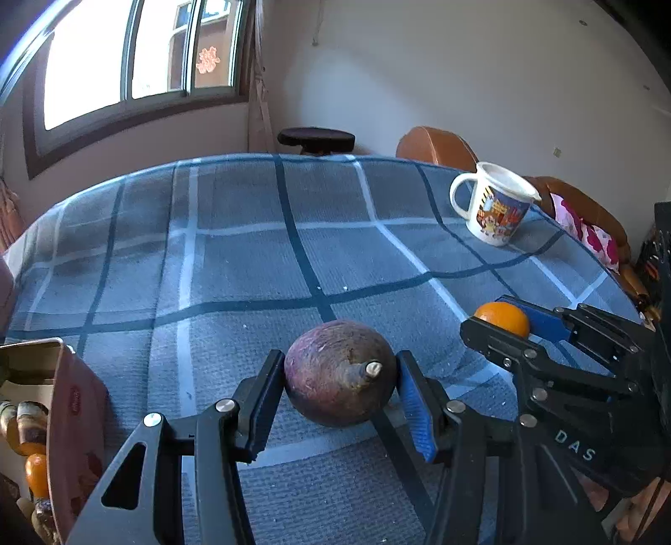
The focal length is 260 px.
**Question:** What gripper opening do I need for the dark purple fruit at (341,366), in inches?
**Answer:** Looks like 1.8 in.

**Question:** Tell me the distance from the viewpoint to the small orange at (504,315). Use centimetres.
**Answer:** It's 12.7 cm away.

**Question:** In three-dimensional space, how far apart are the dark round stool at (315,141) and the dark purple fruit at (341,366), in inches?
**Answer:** I'd say 77.6 in.

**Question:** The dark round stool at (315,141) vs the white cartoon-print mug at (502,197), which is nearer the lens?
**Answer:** The white cartoon-print mug is closer.

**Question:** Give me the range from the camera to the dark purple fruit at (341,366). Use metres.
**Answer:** About 0.092 m.

